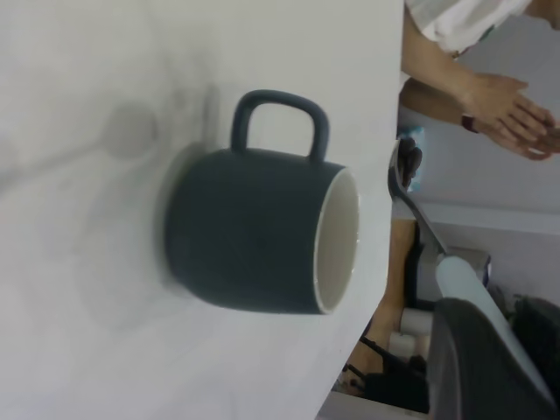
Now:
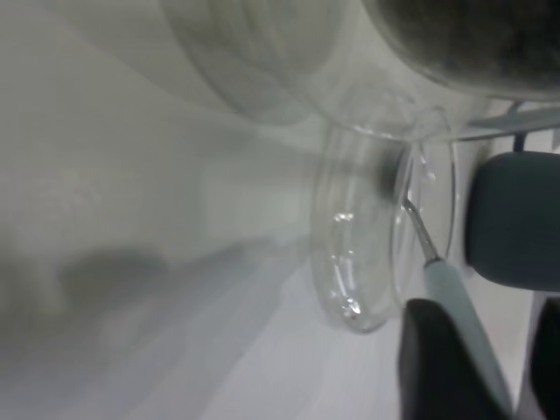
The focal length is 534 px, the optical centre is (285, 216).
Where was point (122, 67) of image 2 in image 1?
out of view
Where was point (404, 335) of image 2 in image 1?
on the gripper
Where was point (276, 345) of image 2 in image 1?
out of view
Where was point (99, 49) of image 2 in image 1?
out of view
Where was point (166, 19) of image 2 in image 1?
out of view
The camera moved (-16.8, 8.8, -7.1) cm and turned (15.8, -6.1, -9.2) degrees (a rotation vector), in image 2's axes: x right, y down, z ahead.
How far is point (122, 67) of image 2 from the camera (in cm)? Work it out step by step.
Match in image 1: out of view, so can't triangulate
Depth by eye: about 10.5 cm
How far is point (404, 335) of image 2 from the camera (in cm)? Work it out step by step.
Match in image 1: it moves with the camera, so can't triangulate
Depth by eye: about 11.1 cm
